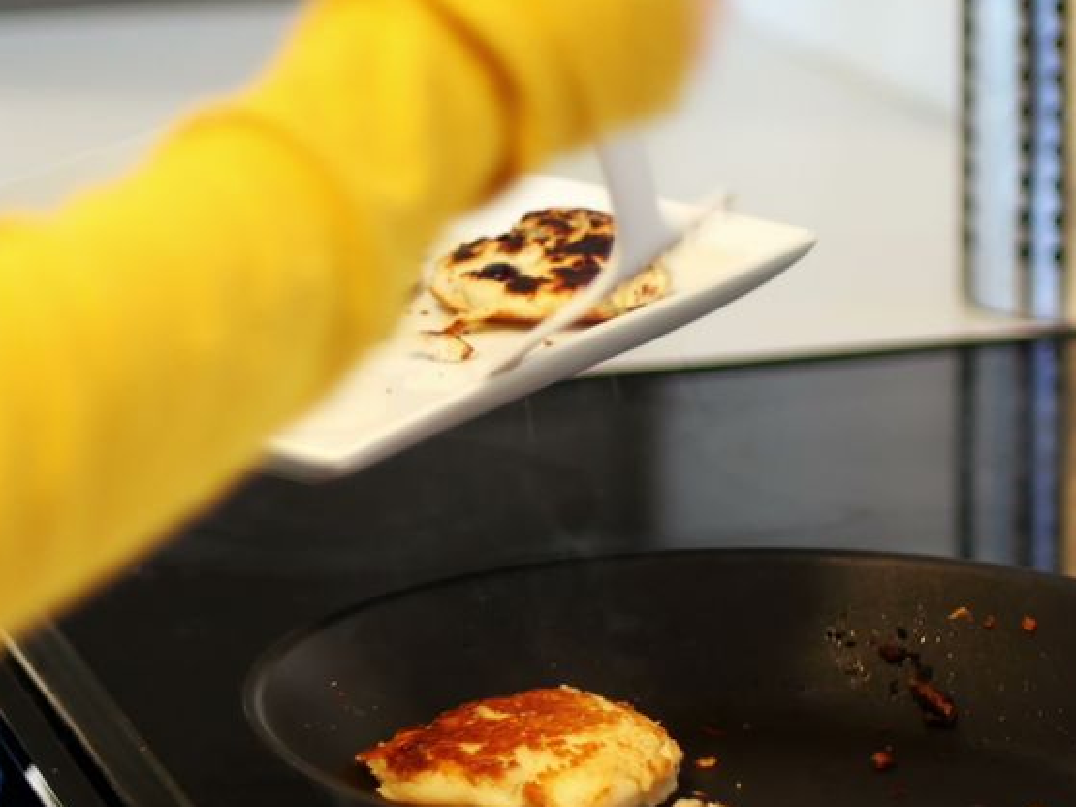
Prompt: Who's closer to the camera, the point at (1038, 765) or the point at (1026, 297)?
Response: The point at (1038, 765).

Prompt: How far away from the viewer does the white spatula sit? Round it.
Response: Approximately 1.3 m.

Prompt: how far the white rectangular plate at (464, 390) from the point at (1038, 765)
Round it.
Response: Approximately 0.2 m.

